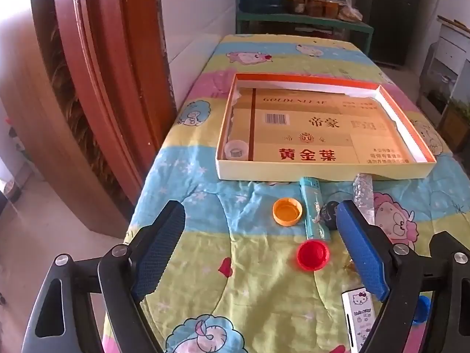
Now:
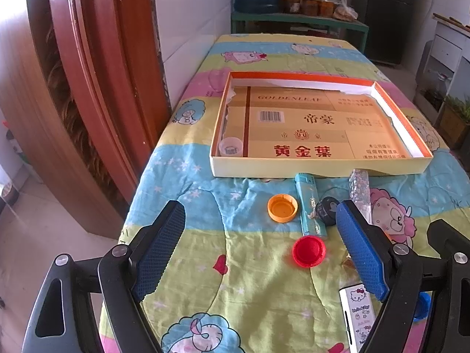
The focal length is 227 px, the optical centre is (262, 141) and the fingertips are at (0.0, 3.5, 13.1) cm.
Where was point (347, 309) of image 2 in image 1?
[349, 312]
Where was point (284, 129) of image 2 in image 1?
[290, 132]
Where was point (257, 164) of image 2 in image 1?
[262, 167]
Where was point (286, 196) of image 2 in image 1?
[291, 200]
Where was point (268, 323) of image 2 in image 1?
[272, 325]
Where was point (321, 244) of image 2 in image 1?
[325, 248]
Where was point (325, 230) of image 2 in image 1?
[328, 234]
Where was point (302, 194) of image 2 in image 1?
[307, 198]
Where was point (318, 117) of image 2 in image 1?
[322, 120]
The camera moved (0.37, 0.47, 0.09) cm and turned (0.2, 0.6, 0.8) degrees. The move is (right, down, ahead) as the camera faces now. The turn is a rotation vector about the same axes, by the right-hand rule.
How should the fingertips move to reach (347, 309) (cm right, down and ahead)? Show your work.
Match in image 1: (349, 312)
Lens distortion: too large to triangulate
Depth by eye ≈ 14.3 cm
Right of the camera ≈ 7.2 cm
Down from the camera ≈ 14.1 cm
Offset = (right, down, depth) − fingertips = (7.2, 14.1, 14.3) − (0.0, 3.5, 13.1) = (7.2, 10.6, 1.2) cm
Would the fingertips close on that exact spot? no
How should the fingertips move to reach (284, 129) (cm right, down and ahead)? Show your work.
Match in image 1: (290, 132)
Lens distortion: small
Corrected for the turn = (290, 132) rotated by (-0.2, -0.6, -0.8) degrees = (287, 132)
Parallax in x = 287 − 284 = 3 px, too small to triangulate
Depth by eye ≈ 32.7 cm
Right of the camera = (x − centre x) × depth ÷ focal length = (284 − 262) × 32.7 ÷ 227 = 3.2 cm
Down from the camera = (y − centre y) × depth ÷ focal length = (129 − 141) × 32.7 ÷ 227 = -1.7 cm
Offset = (right, down, depth) − fingertips = (3.2, -1.7, 32.7) − (0.0, 3.5, 13.1) = (3.2, -5.2, 19.6) cm
Would the fingertips close on that exact spot? no
